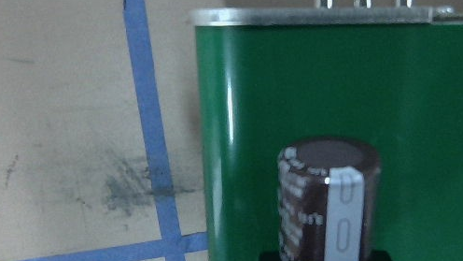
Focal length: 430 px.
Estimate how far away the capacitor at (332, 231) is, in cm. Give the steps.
Actual size: about 2.8 cm
Edge pixels: (279, 231), (370, 231)
Apparent size = 370 - 279 = 91 px
Distance = focal length * actual size / apparent size = 430 * 2.8 / 91 = 13.2 cm
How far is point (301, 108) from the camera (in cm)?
15.1
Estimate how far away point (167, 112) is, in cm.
21.5
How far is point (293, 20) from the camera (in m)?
0.148
